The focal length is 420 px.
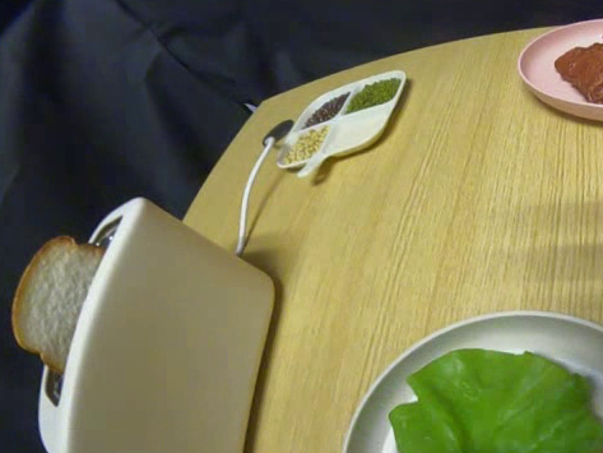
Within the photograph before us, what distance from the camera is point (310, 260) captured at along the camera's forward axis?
38.6 centimetres

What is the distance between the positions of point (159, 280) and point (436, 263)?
0.657ft

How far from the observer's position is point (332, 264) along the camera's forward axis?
1.188 ft

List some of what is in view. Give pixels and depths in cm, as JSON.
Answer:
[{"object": "cream toaster", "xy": [168, 355], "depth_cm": 27.7}, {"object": "leafy greens", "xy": [500, 451], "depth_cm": 15.8}]

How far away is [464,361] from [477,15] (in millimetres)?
594

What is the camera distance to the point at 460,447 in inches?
6.75

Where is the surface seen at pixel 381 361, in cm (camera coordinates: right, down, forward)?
(5.2, 10.6, 27.1)

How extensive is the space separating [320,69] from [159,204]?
1.620ft

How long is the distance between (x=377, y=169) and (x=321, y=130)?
123mm

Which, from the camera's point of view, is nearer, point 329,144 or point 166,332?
point 166,332

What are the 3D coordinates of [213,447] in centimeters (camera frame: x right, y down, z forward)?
(-8.7, 17.9, 28.3)

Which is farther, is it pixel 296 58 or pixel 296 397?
pixel 296 58

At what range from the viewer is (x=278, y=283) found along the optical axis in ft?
1.305

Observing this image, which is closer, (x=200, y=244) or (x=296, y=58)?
(x=200, y=244)

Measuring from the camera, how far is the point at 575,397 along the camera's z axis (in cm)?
15.6

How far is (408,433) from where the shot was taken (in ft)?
0.664

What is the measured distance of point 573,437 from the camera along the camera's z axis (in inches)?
5.50

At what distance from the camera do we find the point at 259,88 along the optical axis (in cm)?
100.5
